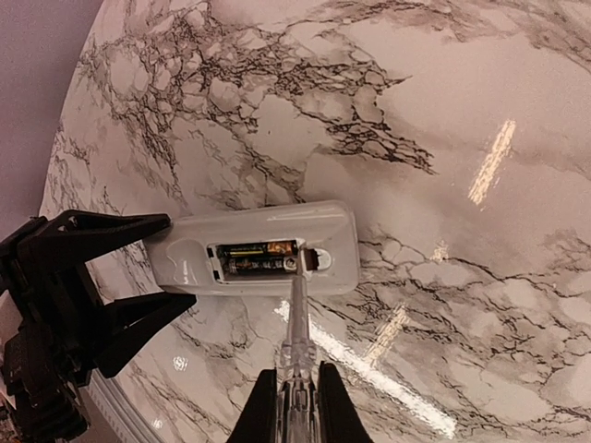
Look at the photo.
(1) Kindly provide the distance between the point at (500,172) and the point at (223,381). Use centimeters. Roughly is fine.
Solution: Approx. 25 centimeters
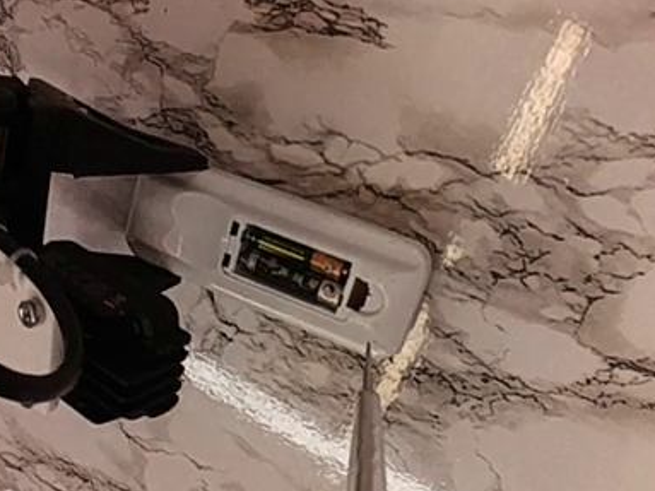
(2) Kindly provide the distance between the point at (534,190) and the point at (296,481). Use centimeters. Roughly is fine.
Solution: Approx. 17 centimeters
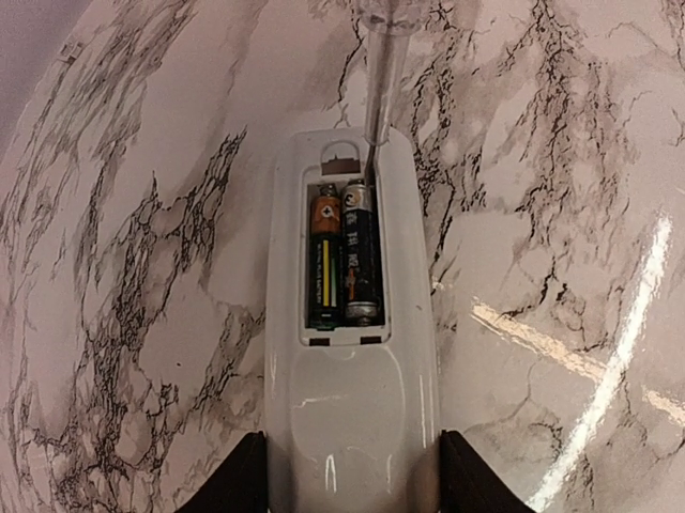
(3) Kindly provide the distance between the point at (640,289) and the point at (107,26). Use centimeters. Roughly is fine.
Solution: Approx. 41 centimeters
